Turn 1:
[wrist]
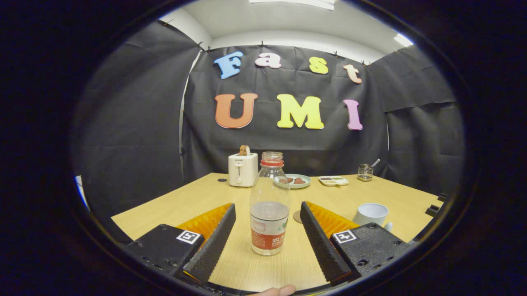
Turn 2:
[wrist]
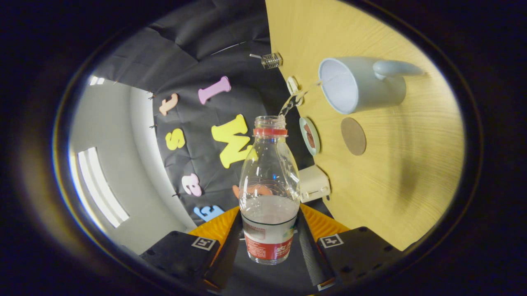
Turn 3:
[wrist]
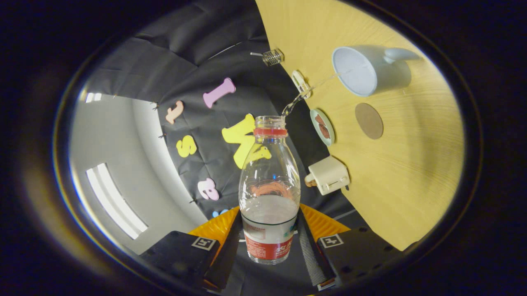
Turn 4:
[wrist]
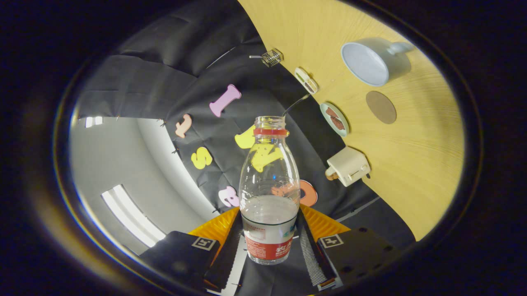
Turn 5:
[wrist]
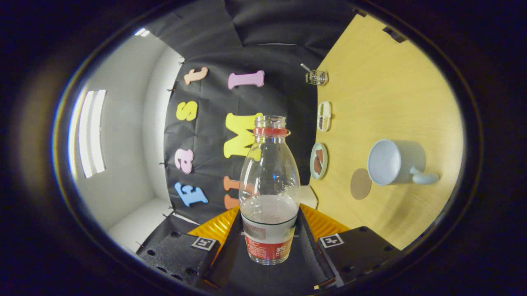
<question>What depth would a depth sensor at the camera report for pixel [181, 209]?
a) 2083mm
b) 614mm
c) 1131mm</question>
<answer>c) 1131mm</answer>
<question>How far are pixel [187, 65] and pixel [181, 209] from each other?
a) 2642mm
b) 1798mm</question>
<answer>b) 1798mm</answer>
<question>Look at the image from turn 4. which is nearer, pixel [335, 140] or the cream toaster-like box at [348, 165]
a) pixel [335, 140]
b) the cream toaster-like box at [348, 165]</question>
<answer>b) the cream toaster-like box at [348, 165]</answer>
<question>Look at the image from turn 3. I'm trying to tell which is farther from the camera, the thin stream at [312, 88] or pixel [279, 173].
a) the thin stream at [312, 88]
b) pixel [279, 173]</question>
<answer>a) the thin stream at [312, 88]</answer>
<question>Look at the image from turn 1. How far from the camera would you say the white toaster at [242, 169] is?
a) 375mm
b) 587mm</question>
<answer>b) 587mm</answer>
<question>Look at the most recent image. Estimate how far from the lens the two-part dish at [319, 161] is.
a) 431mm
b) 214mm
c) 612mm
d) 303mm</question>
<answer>c) 612mm</answer>
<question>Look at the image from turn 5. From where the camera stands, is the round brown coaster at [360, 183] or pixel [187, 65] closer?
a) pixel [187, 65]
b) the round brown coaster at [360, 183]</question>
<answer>b) the round brown coaster at [360, 183]</answer>
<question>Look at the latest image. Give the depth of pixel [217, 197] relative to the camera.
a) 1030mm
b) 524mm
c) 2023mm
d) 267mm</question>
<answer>a) 1030mm</answer>
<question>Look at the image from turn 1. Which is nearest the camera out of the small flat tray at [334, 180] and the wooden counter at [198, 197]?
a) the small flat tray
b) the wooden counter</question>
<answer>b) the wooden counter</answer>
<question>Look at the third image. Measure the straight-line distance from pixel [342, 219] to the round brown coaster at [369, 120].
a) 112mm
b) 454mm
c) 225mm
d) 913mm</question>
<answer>d) 913mm</answer>
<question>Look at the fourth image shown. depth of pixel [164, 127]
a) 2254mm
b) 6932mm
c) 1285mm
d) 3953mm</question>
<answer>c) 1285mm</answer>
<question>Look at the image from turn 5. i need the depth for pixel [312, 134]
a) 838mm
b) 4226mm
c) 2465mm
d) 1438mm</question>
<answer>a) 838mm</answer>
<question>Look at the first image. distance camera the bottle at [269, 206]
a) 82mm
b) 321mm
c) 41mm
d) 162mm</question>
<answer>d) 162mm</answer>
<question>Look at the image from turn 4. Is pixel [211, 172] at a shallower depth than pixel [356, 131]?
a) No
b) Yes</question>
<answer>a) No</answer>
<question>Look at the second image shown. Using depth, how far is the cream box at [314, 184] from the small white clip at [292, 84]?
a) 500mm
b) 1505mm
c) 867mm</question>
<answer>a) 500mm</answer>
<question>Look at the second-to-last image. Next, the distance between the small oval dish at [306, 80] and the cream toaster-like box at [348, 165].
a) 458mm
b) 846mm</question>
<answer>a) 458mm</answer>
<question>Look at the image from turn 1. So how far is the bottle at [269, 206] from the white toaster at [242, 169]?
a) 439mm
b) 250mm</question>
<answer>a) 439mm</answer>
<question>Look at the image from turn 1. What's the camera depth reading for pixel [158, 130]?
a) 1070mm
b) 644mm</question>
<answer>b) 644mm</answer>
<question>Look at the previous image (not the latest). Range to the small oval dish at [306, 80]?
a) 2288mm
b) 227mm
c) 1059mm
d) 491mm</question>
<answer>d) 491mm</answer>
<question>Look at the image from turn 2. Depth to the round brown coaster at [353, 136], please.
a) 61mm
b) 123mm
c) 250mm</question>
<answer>c) 250mm</answer>
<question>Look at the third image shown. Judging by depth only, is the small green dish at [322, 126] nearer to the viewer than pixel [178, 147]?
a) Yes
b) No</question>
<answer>a) Yes</answer>
